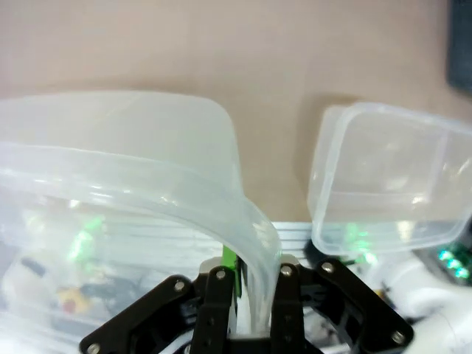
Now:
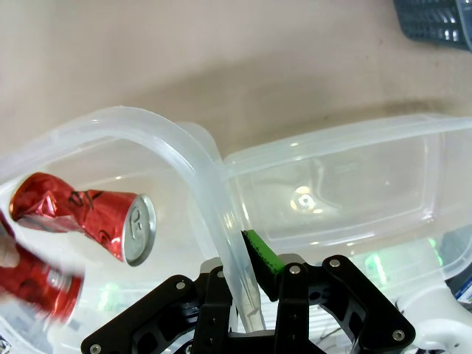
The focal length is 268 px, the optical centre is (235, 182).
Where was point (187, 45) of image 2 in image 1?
[335, 15]
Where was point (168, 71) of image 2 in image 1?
[315, 24]
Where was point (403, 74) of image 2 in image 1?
[440, 96]
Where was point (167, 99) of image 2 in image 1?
[305, 44]
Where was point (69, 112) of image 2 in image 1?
[198, 11]
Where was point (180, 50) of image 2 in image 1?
[329, 15]
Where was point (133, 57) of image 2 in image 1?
out of view
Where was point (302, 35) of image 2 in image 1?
[400, 47]
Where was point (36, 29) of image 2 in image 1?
out of view
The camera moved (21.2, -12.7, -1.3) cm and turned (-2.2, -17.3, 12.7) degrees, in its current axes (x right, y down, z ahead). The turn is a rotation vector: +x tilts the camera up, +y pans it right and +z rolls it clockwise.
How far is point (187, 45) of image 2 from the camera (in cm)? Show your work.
In image 1: (335, 15)
Lens distortion: too large to triangulate
Depth ≈ 25.4 cm
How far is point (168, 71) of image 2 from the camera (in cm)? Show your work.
In image 1: (315, 24)
Lens distortion: too large to triangulate
Depth ≈ 26.9 cm
